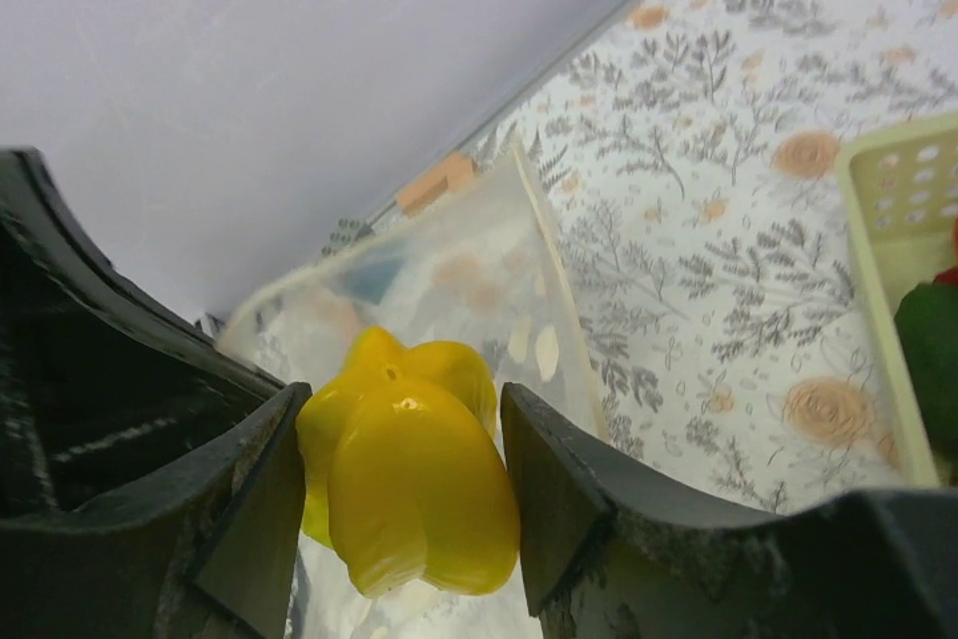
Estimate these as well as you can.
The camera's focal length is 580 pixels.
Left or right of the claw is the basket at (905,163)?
right

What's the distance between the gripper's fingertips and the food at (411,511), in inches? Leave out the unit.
1.6

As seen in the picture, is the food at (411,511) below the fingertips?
yes

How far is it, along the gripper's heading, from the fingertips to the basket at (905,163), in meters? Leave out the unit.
0.162

